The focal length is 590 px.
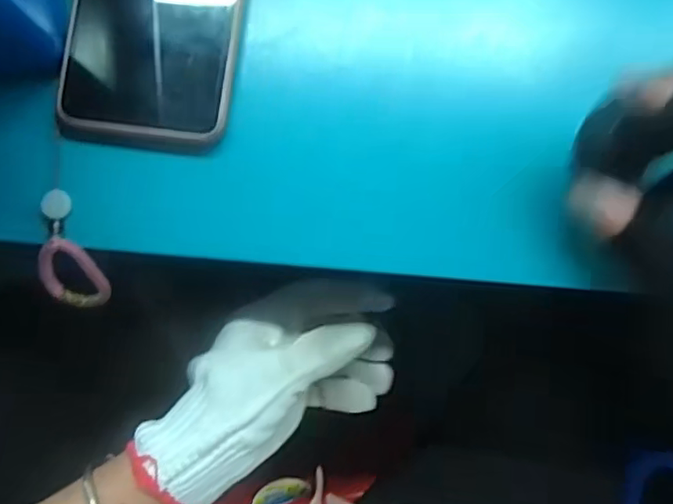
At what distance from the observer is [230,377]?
0.30 metres

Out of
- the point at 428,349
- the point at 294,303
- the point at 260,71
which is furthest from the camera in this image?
the point at 428,349

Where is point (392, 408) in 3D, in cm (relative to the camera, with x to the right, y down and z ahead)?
(5.8, 16.7, 63.7)

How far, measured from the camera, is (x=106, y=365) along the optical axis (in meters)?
0.60

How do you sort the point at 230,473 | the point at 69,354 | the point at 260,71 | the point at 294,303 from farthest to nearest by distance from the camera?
the point at 69,354 → the point at 294,303 → the point at 230,473 → the point at 260,71

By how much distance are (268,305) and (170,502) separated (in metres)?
0.11

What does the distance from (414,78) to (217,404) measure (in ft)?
0.62

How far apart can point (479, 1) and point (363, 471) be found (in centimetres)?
49.7

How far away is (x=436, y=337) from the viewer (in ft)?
2.07

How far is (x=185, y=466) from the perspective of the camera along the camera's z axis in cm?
29.0

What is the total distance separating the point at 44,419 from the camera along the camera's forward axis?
55.9 centimetres

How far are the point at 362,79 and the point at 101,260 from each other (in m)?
0.38

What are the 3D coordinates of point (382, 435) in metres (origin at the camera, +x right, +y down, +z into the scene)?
(0.047, 0.192, 0.627)

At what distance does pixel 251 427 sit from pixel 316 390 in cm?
6.8

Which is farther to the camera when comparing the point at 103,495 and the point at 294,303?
the point at 294,303

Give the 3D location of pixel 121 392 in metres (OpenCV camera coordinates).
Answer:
(-0.227, 0.147, 0.614)

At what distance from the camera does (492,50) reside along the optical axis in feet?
0.94

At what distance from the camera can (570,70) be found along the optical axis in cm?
28.1

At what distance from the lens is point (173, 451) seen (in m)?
0.29

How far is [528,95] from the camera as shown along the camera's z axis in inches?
11.13

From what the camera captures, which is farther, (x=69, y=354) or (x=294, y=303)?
(x=69, y=354)

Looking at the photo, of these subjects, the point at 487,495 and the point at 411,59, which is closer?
the point at 411,59

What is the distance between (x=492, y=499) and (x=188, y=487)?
1.250ft
